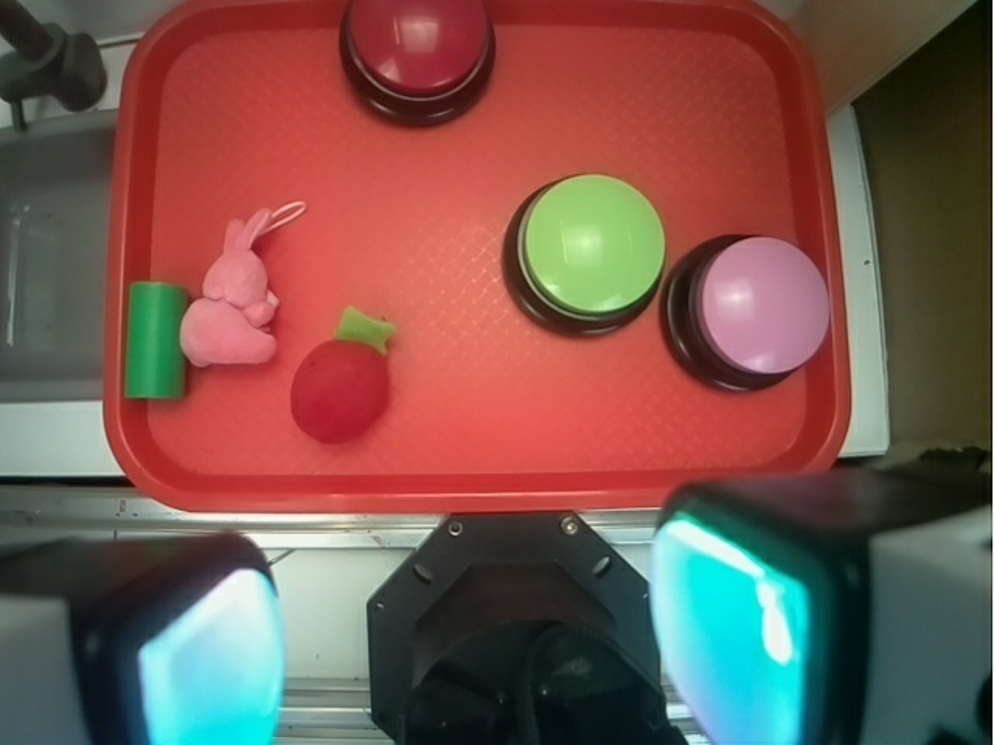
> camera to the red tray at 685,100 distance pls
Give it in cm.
29.5 cm.
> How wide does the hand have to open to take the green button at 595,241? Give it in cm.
7.3 cm.
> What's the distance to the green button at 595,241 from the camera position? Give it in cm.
26.1 cm.
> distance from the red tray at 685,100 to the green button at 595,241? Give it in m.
0.120 m.
